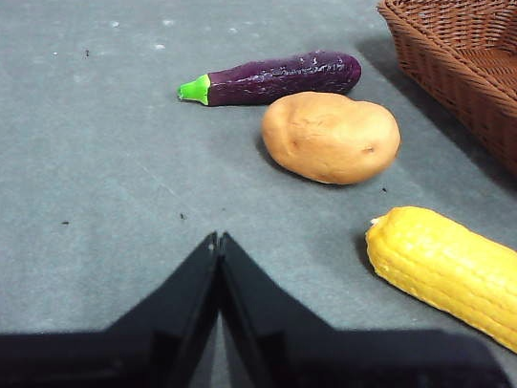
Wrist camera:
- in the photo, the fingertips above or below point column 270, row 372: above
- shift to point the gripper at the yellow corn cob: 11.3cm to the right / 5.5cm down
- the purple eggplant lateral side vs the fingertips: right
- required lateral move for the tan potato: right
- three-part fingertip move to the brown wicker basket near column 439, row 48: 18.3cm to the right / 3.1cm up / 25.7cm forward
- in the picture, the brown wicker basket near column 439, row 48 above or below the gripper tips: above
